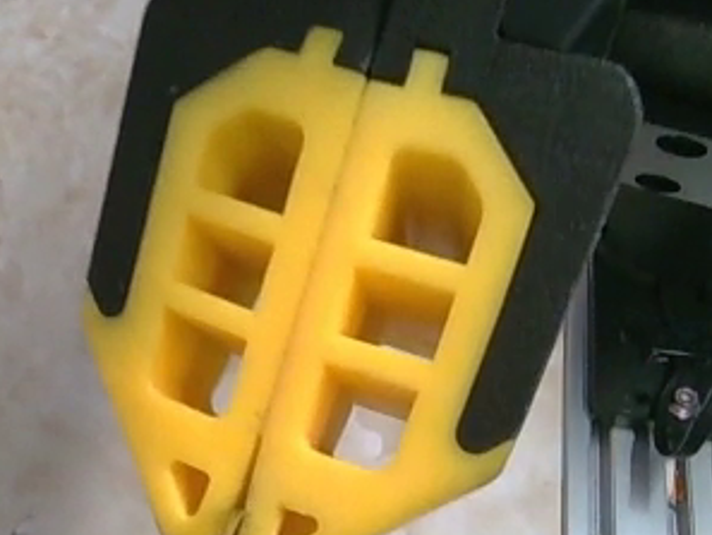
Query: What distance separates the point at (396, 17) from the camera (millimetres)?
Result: 98 mm
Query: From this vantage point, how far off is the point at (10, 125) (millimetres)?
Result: 529 mm
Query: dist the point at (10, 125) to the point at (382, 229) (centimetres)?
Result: 47.8 cm
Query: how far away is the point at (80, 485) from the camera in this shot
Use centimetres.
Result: 38.6 cm
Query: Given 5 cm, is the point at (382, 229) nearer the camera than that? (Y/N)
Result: N
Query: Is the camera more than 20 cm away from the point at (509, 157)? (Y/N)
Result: N
